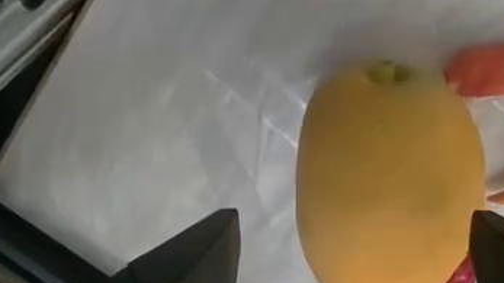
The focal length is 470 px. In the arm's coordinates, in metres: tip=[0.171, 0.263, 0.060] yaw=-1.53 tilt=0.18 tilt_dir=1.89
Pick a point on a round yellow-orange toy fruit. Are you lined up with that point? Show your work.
Round yellow-orange toy fruit: at (389, 185)
Spot straight below the gripper: (365, 208)
Offset right in the picture ~ 0.005 m
Offset up in the picture ~ 0.006 m
Picture right, in the arm's axes = (cos(yaw), sin(yaw)) = (cos(-1.53), sin(-1.53)) = (0.041, -0.999)
Picture up, in the arm's axes = (-sin(yaw), cos(yaw)) = (0.999, 0.041)
Move = offset right * picture right + offset up * picture up = 0.005 * (0.041, -0.999) + 0.006 * (0.999, 0.041) = (0.006, -0.005) m
Target = tip + move = (0.171, 0.263) + (0.006, -0.005) = (0.177, 0.258) m
Length of the move = sqrt(0.006**2 + (-0.005)**2) = 0.008 m
Lined up (within 0.02 m)? 0.008 < 0.02, so yes
